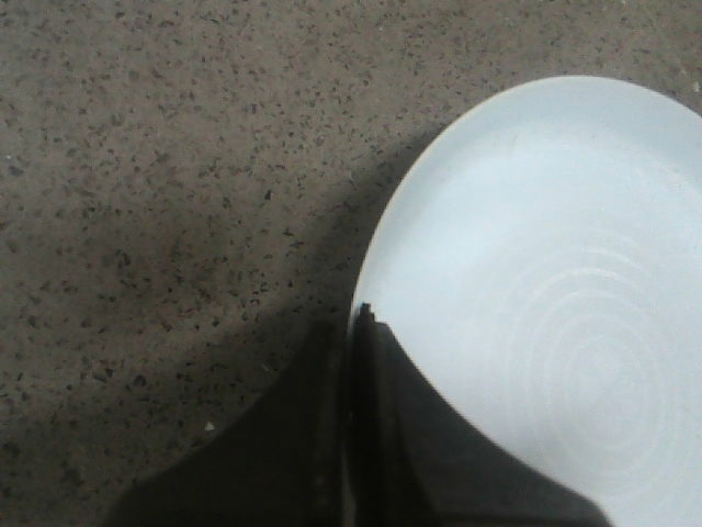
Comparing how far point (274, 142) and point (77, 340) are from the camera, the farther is point (274, 142).
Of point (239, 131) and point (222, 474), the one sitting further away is point (239, 131).
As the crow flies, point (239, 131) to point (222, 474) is 5.1 inches.
